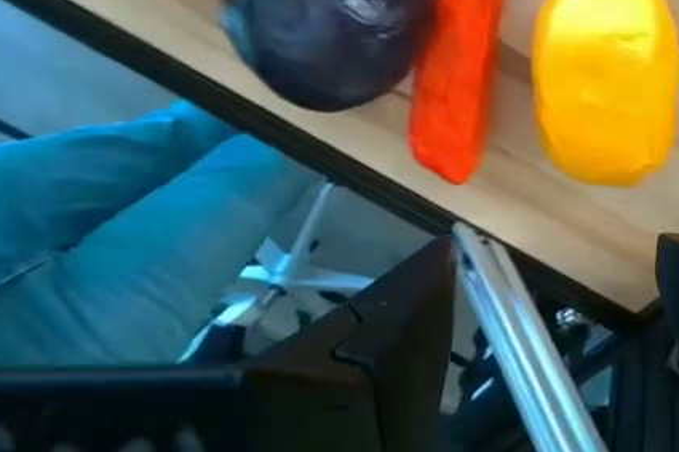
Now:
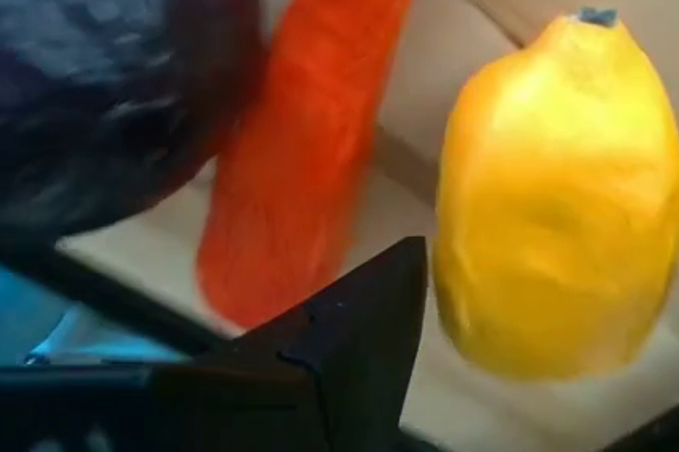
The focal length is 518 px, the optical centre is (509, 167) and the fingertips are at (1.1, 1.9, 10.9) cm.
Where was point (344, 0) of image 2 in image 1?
out of view
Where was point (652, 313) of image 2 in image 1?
[663, 126]
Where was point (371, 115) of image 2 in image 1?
[494, 30]
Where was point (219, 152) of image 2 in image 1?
[416, 66]
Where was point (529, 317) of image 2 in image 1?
[587, 129]
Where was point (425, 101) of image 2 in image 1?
[526, 24]
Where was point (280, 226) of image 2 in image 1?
[451, 104]
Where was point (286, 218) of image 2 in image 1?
[454, 98]
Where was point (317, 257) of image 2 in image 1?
[473, 121]
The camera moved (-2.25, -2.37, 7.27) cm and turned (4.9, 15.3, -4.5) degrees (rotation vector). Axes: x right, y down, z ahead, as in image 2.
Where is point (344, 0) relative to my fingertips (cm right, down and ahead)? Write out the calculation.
In image 1: out of view, so can't triangulate
Depth by eye ≈ 9.0 cm
Right of the camera = (x - centre x) * depth / focal length = (344 - 509) * 9.0 / 518 = -2.9 cm
Down from the camera = (y - centre y) * depth / focal length = (0 - 167) * 9.0 / 518 = -2.9 cm
Offset = (right, down, depth) - fingertips = (-2.9, -2.9, 9.0) - (1.1, 1.9, 10.9) = (-4.0, -4.8, -1.9) cm
Would closing now pinch that exact spot? no
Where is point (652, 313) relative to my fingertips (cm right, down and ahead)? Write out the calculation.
In image 1: (663, 126)
Lens distortion: small
Without the rotation = (663, 126) rotated by (-4.9, -15.3, 4.5) degrees = (521, 178)
Shift in y = 178 - 313 = -135 px
Pixels from centre = 178 - 167 = 11 px
Depth = (focal length * move down - pixels from centre * move ahead) / shift = (518 * (-2.37) - 11 * 7.27) / (-135) = (-1227.66 - 79.97) / (-135) = -1307.63 / (-135) = 9.7 cm
Right of the camera = (x - centre x) * depth / focal length = (652 - 509) * 9.7 / 518 = 2.7 cm
Down from the camera = (y - centre y) * depth / focal length = (313 - 167) * 9.7 / 518 = 2.7 cm
Offset = (right, down, depth) - fingertips = (2.7, 2.7, 9.7) - (1.1, 1.9, 10.9) = (1.6, 0.8, -1.2) cm
Would closing now pinch that exact spot? yes
